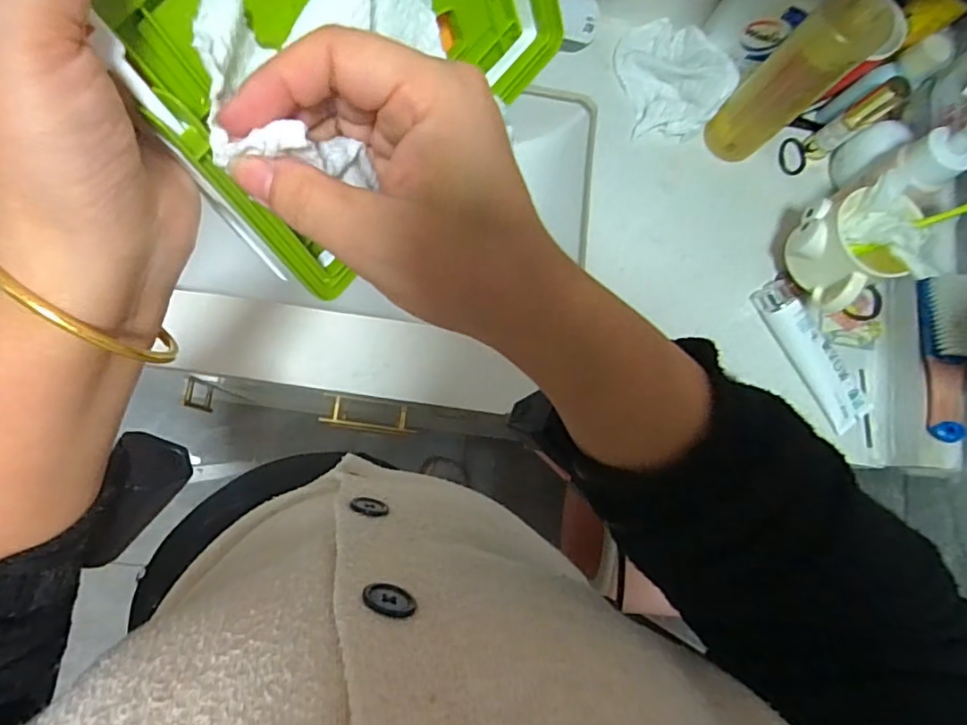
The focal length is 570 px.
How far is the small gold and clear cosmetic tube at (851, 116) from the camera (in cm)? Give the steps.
Opposite edges: (804, 155), (908, 82)
True size ≈ 13.6 cm
Size in pixels = √((908 - 804)² + (155 - 82)²) = 127 px
Depth = focal length × true size / size in pixels = 570 × 13.6 / 127 = 61.0 cm
